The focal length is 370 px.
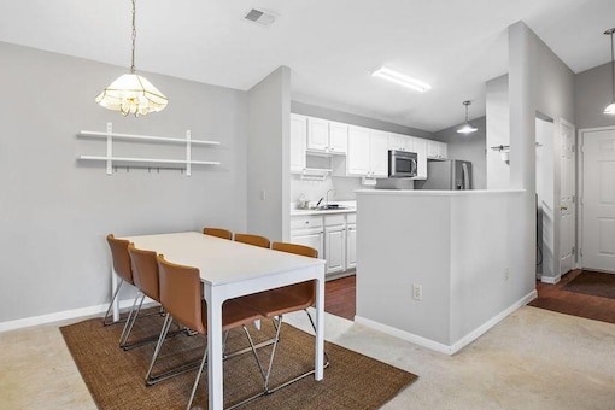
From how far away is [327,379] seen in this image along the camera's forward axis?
7.52 feet

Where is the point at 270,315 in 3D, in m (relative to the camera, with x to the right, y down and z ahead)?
(-0.21, 0.62, 2.09)

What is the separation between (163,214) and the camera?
368cm

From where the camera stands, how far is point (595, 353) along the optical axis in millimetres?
2750

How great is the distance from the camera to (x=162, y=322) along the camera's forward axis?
3.19 m

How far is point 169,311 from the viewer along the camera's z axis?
6.53 feet

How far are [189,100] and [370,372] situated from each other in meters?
3.08

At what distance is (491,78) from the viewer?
15.5 feet

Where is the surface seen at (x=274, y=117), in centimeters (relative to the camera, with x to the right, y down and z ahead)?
(-36, -94, 386)

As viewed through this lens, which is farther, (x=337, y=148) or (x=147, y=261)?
(x=337, y=148)

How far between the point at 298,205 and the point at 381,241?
6.88ft

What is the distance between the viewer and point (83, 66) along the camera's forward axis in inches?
124

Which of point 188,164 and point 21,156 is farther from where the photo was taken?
point 188,164

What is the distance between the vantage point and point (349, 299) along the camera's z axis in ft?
12.7

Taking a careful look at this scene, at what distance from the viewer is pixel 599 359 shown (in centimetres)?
266

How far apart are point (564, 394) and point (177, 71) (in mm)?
3951

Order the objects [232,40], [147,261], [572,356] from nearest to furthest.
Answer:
[147,261] < [572,356] < [232,40]

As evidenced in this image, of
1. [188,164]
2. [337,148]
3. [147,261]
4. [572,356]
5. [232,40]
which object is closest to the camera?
[147,261]

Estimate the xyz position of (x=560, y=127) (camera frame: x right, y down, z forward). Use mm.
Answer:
(3143, -983, 4703)

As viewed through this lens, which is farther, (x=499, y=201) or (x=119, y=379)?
(x=499, y=201)

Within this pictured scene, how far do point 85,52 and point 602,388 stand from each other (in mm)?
4470

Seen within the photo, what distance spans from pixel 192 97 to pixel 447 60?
2.84m

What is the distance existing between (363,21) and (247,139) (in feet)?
6.11
